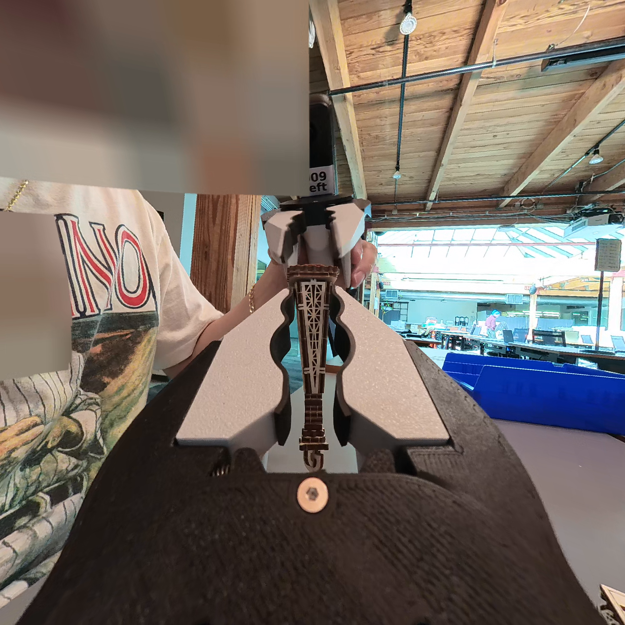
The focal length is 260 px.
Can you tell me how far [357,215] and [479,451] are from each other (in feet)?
0.538

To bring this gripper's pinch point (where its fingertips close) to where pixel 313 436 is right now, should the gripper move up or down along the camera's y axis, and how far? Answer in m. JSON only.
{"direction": "down", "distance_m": 0.077}

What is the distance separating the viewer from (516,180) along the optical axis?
13.480 ft

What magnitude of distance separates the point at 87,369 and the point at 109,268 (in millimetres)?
101

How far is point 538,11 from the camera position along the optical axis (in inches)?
81.01

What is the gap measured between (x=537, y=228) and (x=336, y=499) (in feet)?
21.387

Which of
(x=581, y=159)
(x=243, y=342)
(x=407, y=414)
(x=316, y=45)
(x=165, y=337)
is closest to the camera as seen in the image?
(x=407, y=414)

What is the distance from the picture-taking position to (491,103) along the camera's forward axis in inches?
114.48

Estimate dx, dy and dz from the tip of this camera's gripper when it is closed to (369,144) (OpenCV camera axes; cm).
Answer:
(81.8, -237.9, 358.0)

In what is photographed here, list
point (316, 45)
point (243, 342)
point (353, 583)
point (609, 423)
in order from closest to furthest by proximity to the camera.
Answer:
point (353, 583) < point (243, 342) < point (609, 423) < point (316, 45)

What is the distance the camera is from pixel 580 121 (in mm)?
2771

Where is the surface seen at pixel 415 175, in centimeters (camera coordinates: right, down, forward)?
(171.5, -228.0, 437.9)

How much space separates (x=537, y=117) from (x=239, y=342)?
458.2 cm

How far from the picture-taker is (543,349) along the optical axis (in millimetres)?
2873

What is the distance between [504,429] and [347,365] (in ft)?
1.709

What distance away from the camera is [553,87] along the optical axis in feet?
8.770

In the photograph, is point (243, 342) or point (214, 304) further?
point (214, 304)

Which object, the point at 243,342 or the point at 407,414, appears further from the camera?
the point at 243,342

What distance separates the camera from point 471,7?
2069 mm

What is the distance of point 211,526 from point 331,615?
2.3 centimetres

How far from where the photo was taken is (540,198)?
446.5 centimetres

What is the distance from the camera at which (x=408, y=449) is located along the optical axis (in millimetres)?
62

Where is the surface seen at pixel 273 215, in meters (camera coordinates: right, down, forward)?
(-0.035, -0.087, 0.234)

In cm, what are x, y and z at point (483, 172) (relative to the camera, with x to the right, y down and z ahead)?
(271.9, -222.3, 416.0)

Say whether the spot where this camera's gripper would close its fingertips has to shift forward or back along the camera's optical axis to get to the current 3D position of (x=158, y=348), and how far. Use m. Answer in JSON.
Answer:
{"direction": "forward", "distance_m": 0.226}

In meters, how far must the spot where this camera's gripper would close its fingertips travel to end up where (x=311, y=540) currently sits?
0.121

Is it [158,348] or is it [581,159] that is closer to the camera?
[158,348]
